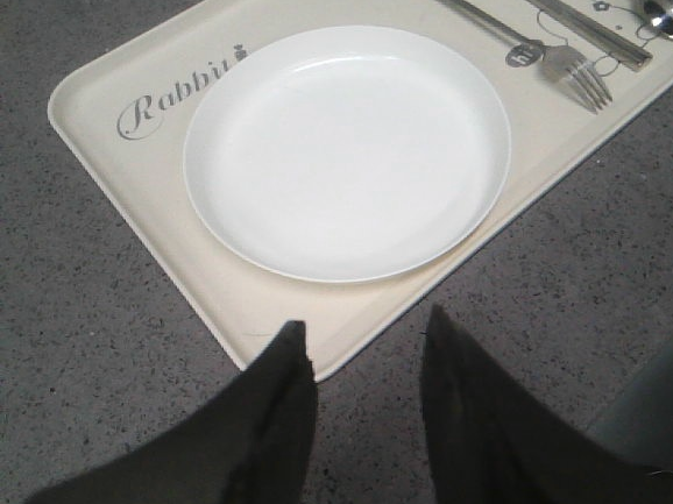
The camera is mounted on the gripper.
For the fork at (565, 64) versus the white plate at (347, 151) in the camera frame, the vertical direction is up.
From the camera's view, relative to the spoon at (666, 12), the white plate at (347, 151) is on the left.
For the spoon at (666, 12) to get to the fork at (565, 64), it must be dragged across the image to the left.
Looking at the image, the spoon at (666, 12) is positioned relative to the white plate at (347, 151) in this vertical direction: up.
